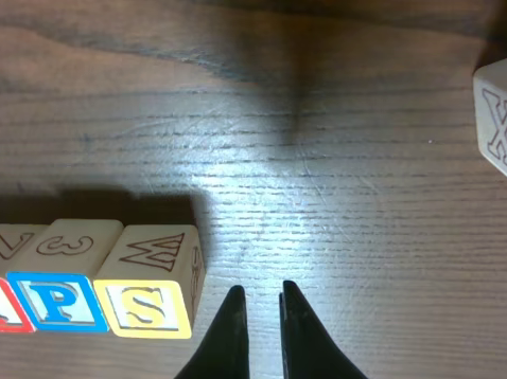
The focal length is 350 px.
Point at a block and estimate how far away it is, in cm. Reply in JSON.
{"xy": [147, 283], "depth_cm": 11.3}
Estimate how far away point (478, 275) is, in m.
0.140
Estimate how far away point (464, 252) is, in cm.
13.4
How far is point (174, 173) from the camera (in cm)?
12.5
